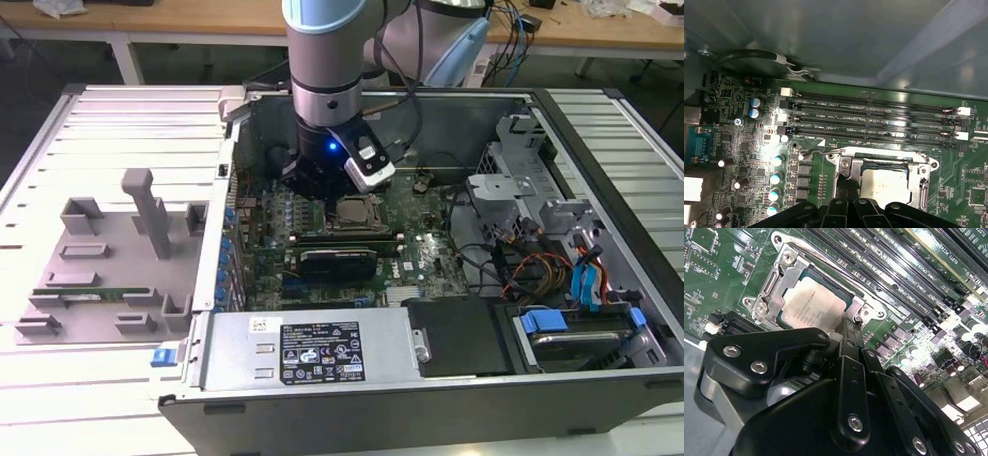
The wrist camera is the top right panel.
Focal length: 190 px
Work out how far the cpu near <883, 182> is from the camera's viewpoint. Give it in centimetres. Leave out the unit. 16.1
depth of the surface at <834, 214>
Give it in centimetres. Leave out the unit. 9.8
Find the depth of the surface at <853, 57>. Give it in centimetres. Leave out the unit. 11.2
distance from camera to the surface at <978, 201> (centimetres)? Leave out the unit. 17.4
Along the viewing direction, how far away is the surface at <892, 190> (centimetres)? Leave out the unit. 16.2
Looking at this photo, what's the depth of the surface at <960, 92> (centimetres)? Leave out the unit. 16.1
